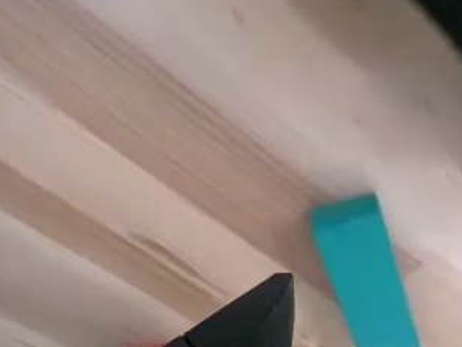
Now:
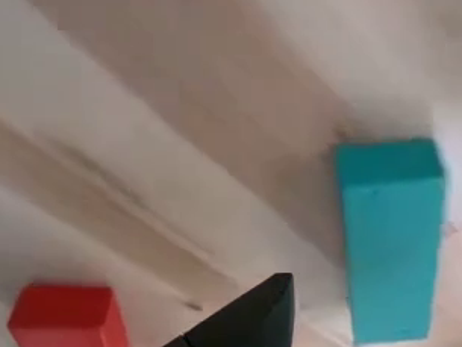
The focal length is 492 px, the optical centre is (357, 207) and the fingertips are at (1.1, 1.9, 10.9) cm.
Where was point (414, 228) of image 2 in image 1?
[373, 255]
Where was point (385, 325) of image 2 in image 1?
out of view
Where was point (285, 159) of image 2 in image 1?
[279, 224]
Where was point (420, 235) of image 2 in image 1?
[382, 264]
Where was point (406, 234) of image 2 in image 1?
[369, 261]
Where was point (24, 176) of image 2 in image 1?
[120, 263]
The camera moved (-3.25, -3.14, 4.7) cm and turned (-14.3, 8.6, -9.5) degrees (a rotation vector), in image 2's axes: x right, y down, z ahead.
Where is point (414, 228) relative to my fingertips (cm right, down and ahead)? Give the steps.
In image 1: (373, 255)
Lens distortion: small
With the camera's turn undone = (373, 255) rotated by (14.3, -8.6, 9.5) degrees = (301, 127)
Shift in x = 301 - 414 = -113 px
Pixels from centre = 301 - 357 = -56 px
Depth = (focal length * move right - pixels from centre * move ahead) / shift = (492 * (-3.25) - (-56) * 4.7) / (-113) = (-1599 - (-263.2)) / (-113) = -1335.8 / (-113) = 11.8 cm
Right of the camera = (x - centre x) * depth / focal length = (414 - 357) * 11.8 / 492 = 1.4 cm
Down from the camera = (y - centre y) * depth / focal length = (228 - 207) * 11.8 / 492 = 0.5 cm
From the fingertips = (right, down, depth) - fingertips = (1.4, 0.5, 11.8) - (1.1, 1.9, 10.9) = (0.3, -1.4, 0.9) cm
Between the fingers? maybe
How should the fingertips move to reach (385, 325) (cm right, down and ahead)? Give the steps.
In image 1: out of view, so can't triangulate
Depth by eye: about 14.9 cm
Right of the camera = (x - centre x) * depth / focal length = (385 - 357) * 14.9 / 492 = 0.8 cm
Down from the camera = (y - centre y) * depth / focal length = (325 - 207) * 14.9 / 492 = 3.6 cm
From the fingertips = (right, down, depth) - fingertips = (0.8, 3.6, 14.9) - (1.1, 1.9, 10.9) = (-0.3, 1.7, 4.0) cm
Between the fingers? no
